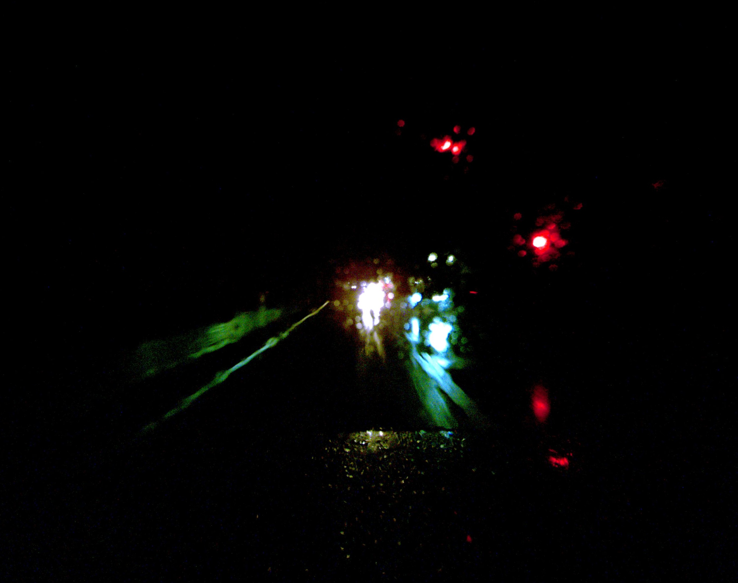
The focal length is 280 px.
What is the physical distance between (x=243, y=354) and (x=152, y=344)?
2356 mm

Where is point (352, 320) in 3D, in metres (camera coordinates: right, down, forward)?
(-0.74, 1.34, 12.65)

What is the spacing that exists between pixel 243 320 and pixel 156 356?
345 centimetres

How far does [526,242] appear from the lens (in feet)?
114

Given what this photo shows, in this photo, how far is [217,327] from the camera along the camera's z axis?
244 inches

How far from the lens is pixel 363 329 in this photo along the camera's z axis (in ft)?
33.5

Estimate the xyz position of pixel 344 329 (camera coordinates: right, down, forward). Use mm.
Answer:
(-891, 1416, 10278)

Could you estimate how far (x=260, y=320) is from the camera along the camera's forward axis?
8.68 meters

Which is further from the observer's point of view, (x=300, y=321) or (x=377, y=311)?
(x=377, y=311)

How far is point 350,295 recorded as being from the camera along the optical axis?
123 feet

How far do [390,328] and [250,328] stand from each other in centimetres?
493

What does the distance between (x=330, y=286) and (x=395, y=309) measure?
1657 cm

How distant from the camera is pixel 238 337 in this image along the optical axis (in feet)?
23.4

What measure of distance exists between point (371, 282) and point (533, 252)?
37.9 metres

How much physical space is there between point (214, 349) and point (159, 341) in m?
1.79

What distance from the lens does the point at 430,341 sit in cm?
816

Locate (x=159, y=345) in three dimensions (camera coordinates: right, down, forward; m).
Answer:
(-3.32, 0.85, 4.33)

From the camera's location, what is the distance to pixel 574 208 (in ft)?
33.8

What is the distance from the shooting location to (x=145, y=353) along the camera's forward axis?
4.03 metres
